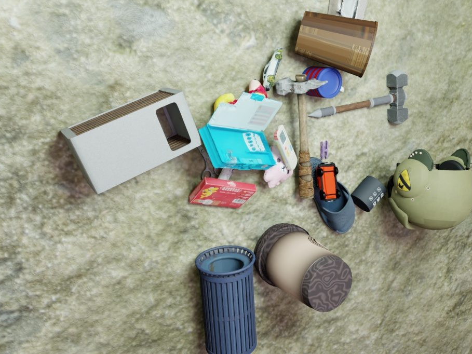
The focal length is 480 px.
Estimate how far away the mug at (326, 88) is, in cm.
119.3
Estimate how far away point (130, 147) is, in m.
0.896
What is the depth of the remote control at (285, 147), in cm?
113.8
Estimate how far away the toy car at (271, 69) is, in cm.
112.3
